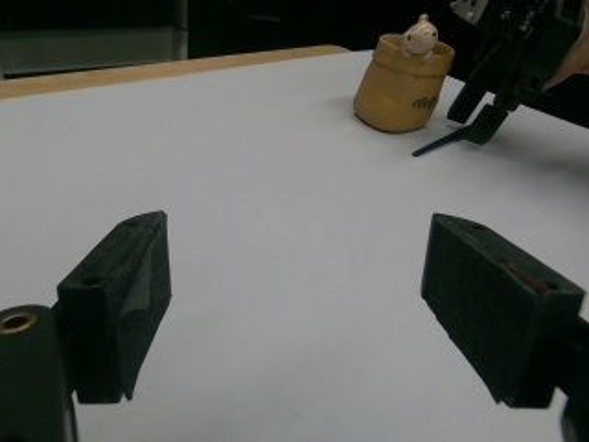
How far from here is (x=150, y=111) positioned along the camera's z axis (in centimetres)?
36.1

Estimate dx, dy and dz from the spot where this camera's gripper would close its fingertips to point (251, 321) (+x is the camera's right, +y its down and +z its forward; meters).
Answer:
(-0.022, 0.044, 0.085)

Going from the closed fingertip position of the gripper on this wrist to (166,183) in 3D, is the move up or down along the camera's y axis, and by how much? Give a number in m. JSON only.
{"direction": "up", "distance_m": 0.033}

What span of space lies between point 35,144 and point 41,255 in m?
0.126

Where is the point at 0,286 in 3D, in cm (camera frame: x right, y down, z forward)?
(-14.3, 3.2, 18.1)

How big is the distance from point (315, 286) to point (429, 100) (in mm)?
261

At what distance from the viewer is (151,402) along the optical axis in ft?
0.510

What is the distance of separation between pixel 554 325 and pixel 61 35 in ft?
5.628

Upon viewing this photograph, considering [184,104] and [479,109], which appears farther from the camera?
[479,109]

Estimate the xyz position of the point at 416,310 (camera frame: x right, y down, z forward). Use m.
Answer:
(0.067, 0.050, 0.228)

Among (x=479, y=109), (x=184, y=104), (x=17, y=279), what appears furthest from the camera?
(x=479, y=109)

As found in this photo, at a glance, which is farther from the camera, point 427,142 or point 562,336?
point 427,142

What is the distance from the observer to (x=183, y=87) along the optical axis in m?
0.420

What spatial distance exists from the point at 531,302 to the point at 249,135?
0.312 meters

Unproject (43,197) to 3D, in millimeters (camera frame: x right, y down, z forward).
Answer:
(-159, -15, 237)

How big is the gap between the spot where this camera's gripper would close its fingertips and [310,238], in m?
0.148

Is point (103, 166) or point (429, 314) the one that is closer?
point (429, 314)

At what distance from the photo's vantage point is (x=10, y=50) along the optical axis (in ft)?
4.248

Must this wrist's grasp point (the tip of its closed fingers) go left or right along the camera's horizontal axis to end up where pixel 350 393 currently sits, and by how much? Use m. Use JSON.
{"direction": "right", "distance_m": 0.025}

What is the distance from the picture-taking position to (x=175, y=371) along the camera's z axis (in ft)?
0.553

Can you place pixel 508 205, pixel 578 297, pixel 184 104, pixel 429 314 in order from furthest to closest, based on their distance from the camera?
1. pixel 184 104
2. pixel 508 205
3. pixel 429 314
4. pixel 578 297

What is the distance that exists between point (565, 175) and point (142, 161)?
39.1cm

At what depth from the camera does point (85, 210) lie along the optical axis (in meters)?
0.236

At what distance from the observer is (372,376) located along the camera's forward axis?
0.189 metres

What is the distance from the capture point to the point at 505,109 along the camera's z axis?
0.384m

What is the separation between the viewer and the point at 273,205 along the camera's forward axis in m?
0.280

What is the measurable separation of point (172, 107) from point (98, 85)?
0.372 ft
